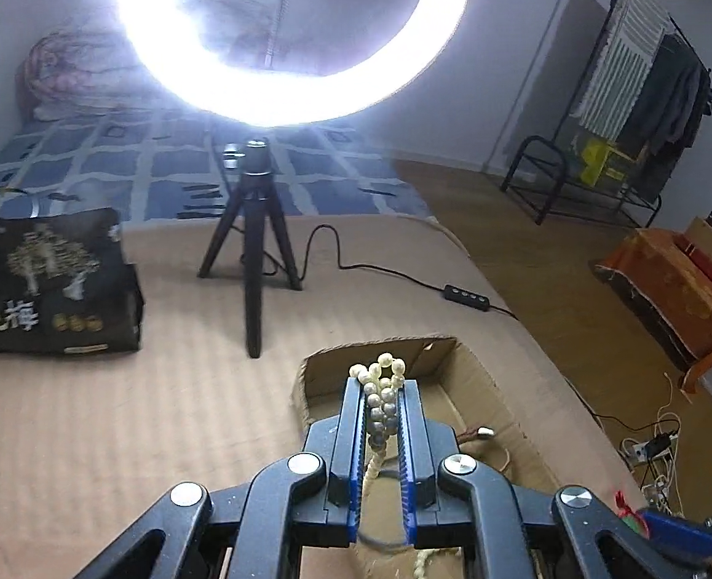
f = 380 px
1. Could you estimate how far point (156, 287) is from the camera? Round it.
40 centimetres.
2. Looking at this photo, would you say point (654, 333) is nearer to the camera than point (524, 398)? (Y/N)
N.
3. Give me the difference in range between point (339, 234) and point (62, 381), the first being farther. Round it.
30 centimetres.
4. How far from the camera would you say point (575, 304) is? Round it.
125 centimetres.
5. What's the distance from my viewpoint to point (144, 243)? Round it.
44 centimetres.
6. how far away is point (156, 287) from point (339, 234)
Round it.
28 centimetres.
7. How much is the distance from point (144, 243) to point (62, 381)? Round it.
22 centimetres.
